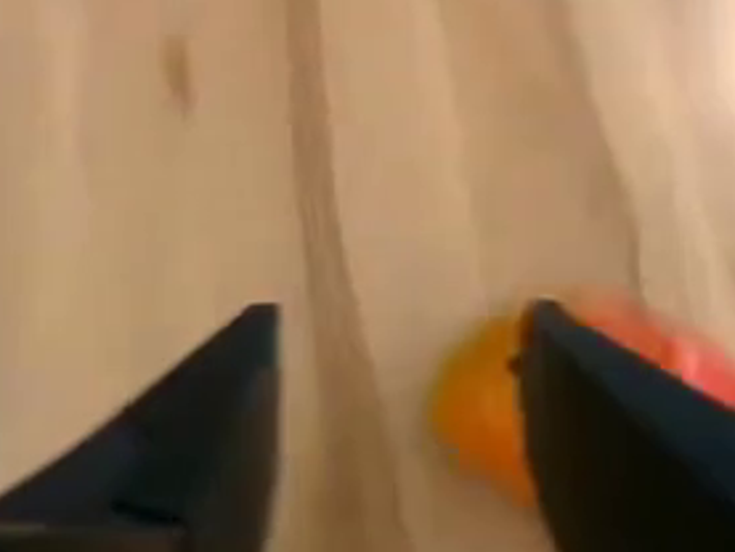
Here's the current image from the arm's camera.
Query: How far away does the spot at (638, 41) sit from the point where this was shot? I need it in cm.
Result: 31.2 centimeters
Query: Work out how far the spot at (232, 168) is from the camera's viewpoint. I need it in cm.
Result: 25.8 centimeters
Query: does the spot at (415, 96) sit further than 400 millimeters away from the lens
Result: no
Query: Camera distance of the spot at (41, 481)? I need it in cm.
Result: 6.5 centimeters
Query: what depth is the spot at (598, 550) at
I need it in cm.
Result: 8.6 centimeters
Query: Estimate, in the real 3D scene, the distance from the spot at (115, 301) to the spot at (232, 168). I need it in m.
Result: 0.053 meters
